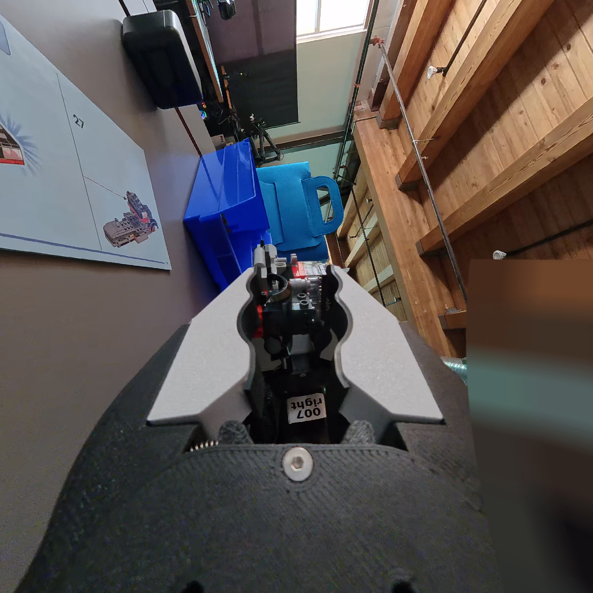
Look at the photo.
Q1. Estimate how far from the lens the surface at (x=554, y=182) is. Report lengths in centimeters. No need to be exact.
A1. Roughly 222 cm from the viewpoint.

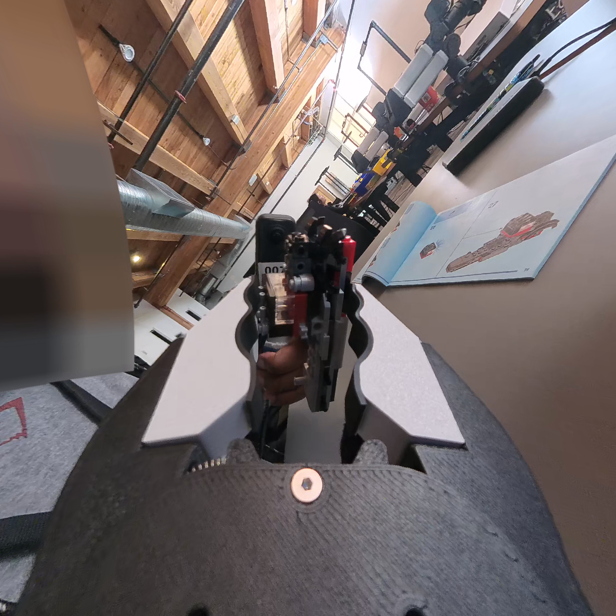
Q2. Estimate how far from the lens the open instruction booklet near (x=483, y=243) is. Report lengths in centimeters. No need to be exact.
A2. Roughly 23 cm from the viewpoint.

